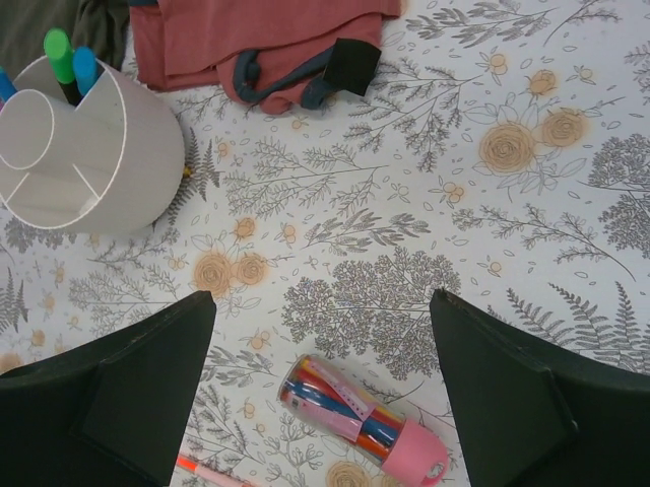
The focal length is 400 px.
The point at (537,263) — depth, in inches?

Approx. 11.7 in.

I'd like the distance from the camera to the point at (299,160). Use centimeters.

Approx. 36.1 cm.

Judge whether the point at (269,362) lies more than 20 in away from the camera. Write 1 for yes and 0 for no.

0

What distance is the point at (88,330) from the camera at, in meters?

Approx. 0.424 m.

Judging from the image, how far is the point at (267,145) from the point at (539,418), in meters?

Approx. 0.336 m.

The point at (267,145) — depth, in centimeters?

Approx. 37.1 cm.

